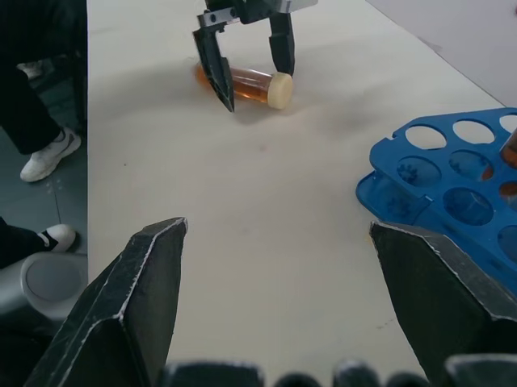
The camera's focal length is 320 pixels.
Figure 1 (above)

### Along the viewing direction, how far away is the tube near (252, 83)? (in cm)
31.1 cm.

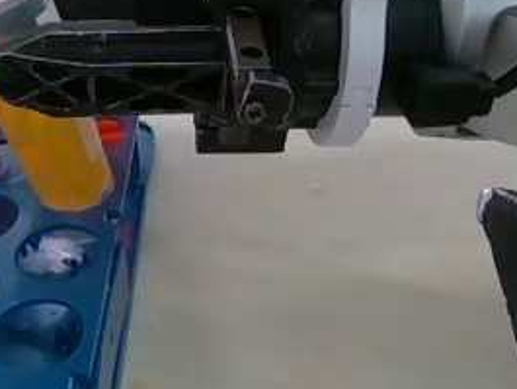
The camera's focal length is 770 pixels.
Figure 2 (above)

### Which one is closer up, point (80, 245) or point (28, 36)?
Point (28, 36).

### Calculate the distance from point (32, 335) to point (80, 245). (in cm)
3.9 cm.

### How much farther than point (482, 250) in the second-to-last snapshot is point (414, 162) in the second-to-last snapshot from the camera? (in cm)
4.2 cm.

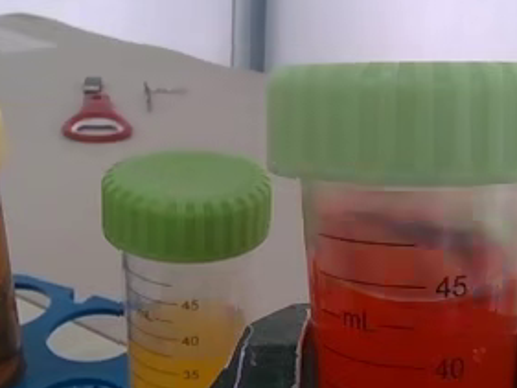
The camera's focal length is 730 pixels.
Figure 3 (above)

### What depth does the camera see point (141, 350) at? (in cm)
16.0 cm.

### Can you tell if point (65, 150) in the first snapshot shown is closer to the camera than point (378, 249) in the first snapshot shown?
No.

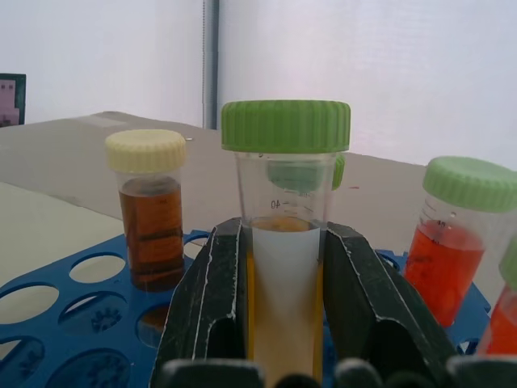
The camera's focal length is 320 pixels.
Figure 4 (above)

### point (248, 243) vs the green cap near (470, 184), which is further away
The green cap near (470, 184).

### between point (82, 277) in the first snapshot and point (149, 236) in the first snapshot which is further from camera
Point (82, 277) in the first snapshot.

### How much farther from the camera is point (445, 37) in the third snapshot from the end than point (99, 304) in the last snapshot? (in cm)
8.1 cm.

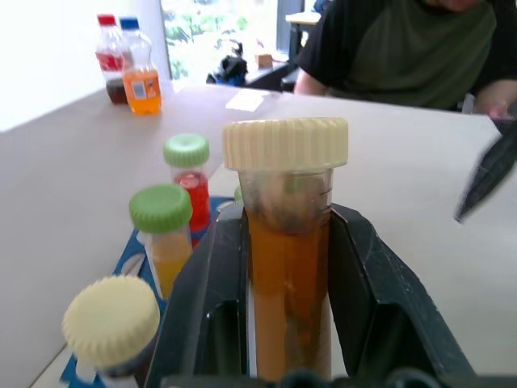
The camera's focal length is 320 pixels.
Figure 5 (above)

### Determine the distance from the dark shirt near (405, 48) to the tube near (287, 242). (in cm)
91.3 cm.

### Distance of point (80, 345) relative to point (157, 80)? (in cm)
56.7 cm.

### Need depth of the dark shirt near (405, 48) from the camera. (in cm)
81.5 cm.

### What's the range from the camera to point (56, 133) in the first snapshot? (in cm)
121.5 cm.

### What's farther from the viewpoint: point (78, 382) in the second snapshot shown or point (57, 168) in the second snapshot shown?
Point (57, 168) in the second snapshot shown.

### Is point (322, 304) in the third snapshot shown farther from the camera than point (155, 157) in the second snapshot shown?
No.

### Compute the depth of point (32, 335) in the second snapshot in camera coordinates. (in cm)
22.9 cm.

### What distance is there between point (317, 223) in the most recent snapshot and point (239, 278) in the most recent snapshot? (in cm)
2.7 cm.

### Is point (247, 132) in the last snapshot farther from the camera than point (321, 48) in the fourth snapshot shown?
No.

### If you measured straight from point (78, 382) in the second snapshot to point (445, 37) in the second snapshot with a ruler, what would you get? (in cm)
14.4 cm.

